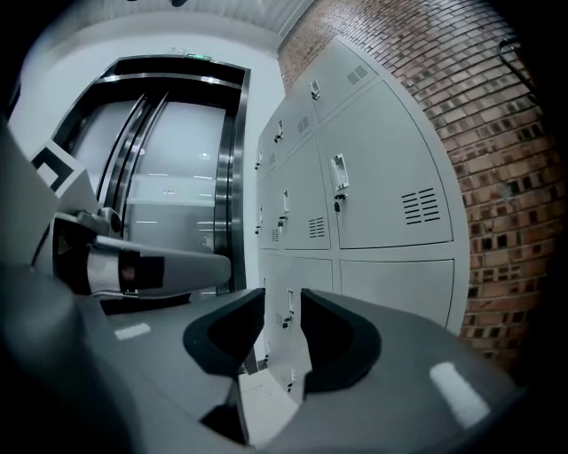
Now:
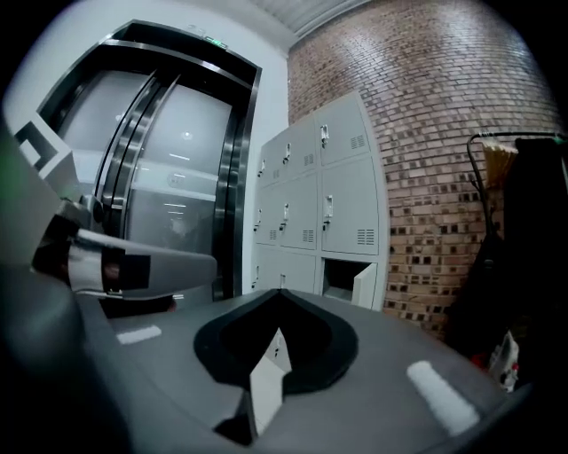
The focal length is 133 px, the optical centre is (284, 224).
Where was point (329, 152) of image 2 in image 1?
[325, 103]
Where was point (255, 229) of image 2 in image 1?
[257, 231]
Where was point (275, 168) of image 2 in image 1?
[271, 153]
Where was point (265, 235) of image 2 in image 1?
[268, 237]
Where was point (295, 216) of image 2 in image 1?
[297, 203]
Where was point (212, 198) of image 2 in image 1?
[211, 203]
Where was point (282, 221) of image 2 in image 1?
[282, 214]
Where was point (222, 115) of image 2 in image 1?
[215, 121]
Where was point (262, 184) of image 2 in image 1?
[260, 177]
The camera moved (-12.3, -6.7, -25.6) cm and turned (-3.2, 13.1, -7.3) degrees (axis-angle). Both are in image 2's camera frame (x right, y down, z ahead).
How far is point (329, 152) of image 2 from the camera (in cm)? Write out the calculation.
Match in image 1: (325, 103)
Lens distortion: too large to triangulate
Depth by eye ≈ 64.2 cm
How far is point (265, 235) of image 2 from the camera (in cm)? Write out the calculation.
Match in image 1: (268, 237)
Lens distortion: small
With the camera's turn undone = (268, 237) rotated by (3.2, -13.1, 7.3) degrees = (235, 226)
Shift in x = 235 − 265 = -30 px
Pixels from centre = 235 − 284 = -49 px
Depth = (focal length × move right − pixels from centre × move ahead) ÷ shift = (133 × (-12.3) − (-49) × (-25.6)) ÷ (-30) = (-1635.9 − 1254.4) ÷ (-30) = -2890.3 ÷ (-30) = 96.3 cm
